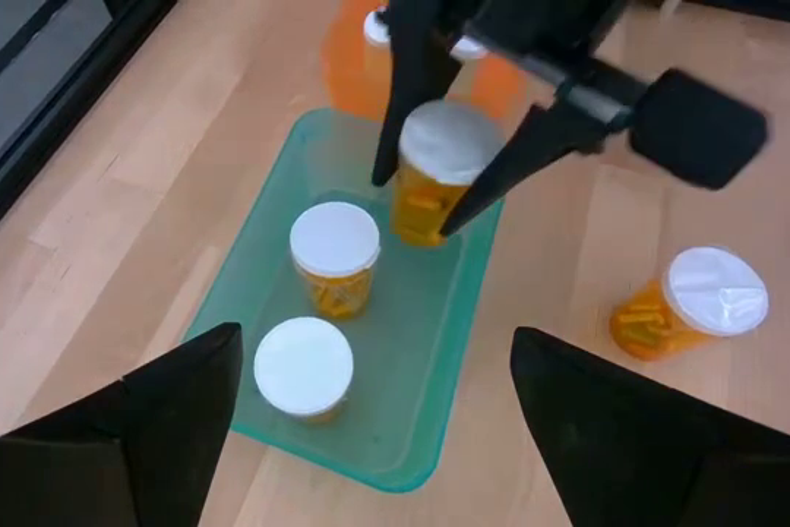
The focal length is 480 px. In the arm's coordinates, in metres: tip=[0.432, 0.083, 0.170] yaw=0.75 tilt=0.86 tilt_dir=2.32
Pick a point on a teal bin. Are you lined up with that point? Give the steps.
Teal bin: pixel (378, 445)
Where the gripper would land, going straight down: (356, 456)
Error right in the image: about 0.013 m
Error up in the image: about 0.006 m
Image right, in the arm's axes = (cos(yaw), sin(yaw)) = (cos(0.75), sin(0.75)) = (0.732, 0.682)
Image up, in the arm's axes = (-sin(yaw), cos(yaw)) = (-0.682, 0.732)
Move = error right * image right + error up * image up = 0.013 * (0.732, 0.682) + 0.006 * (-0.682, 0.732) = (0.005, 0.013) m
Target = tip + move = (0.432, 0.083) + (0.005, 0.013) = (0.437, 0.096) m
Length of the move = sqrt(0.005^2 + 0.013^2) = 0.014 m
Lined up (within 0.02 m)? 0.014 < 0.02, so yes
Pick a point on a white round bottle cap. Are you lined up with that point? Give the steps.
White round bottle cap: pixel (303, 363)
Where the gripper would land, going straight down: (356, 456)
Error right in the image: about -0.024 m
Error up in the image: about 0.031 m
Image right, in the arm's axes = (cos(yaw), sin(yaw)) = (cos(0.75), sin(0.75)) = (0.732, 0.682)
Image up, in the arm's axes = (-sin(yaw), cos(yaw)) = (-0.682, 0.732)
Move = error right * image right + error up * image up = -0.024 * (0.732, 0.682) + 0.031 * (-0.682, 0.732) = (-0.039, 0.006) m
Target = tip + move = (0.432, 0.083) + (-0.039, 0.006) = (0.393, 0.089) m
Length of the move = sqrt((-0.039)^2 + 0.006^2) = 0.039 m
Lined up (within 0.02 m)? 0.039 >= 0.02, so no
